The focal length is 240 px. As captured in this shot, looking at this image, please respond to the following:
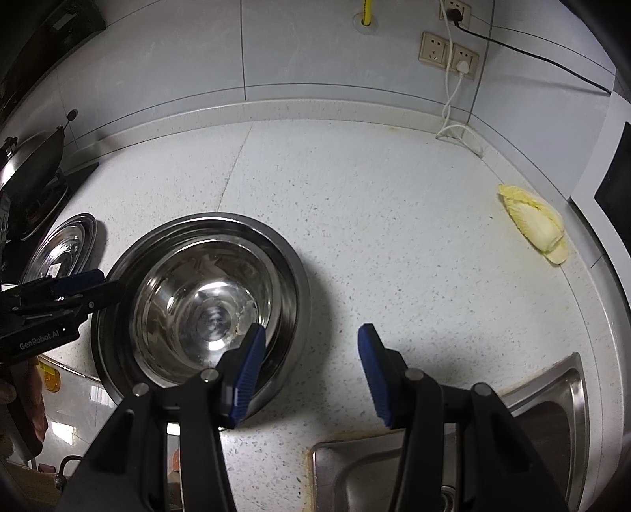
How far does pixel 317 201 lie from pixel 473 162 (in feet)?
1.378

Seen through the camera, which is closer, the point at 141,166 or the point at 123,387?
the point at 123,387

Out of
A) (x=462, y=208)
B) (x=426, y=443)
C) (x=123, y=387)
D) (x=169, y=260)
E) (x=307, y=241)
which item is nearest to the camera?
(x=426, y=443)

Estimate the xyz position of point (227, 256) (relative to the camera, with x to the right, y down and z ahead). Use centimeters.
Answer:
(-7.2, -0.7, 19.5)

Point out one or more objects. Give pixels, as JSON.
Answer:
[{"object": "wok", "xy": [32, 169]}, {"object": "steel sink", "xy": [454, 445]}, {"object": "cable", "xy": [458, 126]}]

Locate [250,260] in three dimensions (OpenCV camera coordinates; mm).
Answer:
(-49, -3, 187)

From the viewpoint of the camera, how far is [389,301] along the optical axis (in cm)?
22.0

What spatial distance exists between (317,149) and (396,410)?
1.363ft

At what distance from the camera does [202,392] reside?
0.065m

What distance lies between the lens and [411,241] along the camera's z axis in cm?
26.8

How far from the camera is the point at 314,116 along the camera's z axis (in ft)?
1.603

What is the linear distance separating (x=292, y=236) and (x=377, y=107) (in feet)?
1.436

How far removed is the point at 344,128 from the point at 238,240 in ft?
1.351

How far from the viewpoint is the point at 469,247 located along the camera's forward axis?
0.880 feet

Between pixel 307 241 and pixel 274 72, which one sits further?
pixel 274 72

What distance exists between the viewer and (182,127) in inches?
18.35

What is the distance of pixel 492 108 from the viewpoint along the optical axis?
0.373 meters

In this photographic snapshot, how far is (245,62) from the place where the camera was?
376 mm
